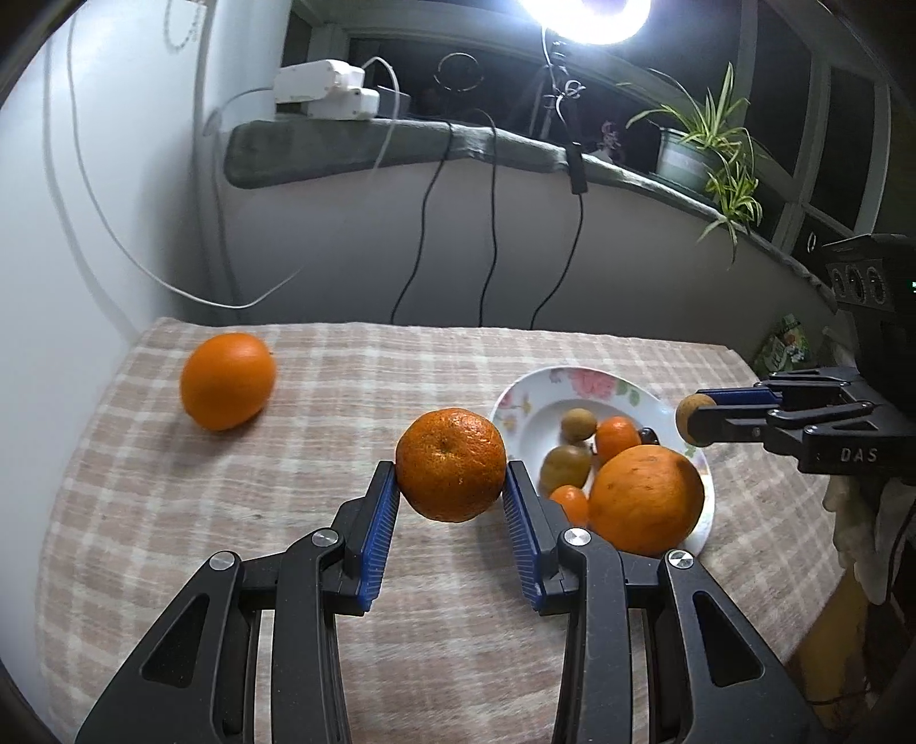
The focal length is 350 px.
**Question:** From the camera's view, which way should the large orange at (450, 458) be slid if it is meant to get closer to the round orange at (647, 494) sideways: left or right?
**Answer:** Right.

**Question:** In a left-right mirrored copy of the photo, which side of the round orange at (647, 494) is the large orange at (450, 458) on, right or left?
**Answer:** Right.

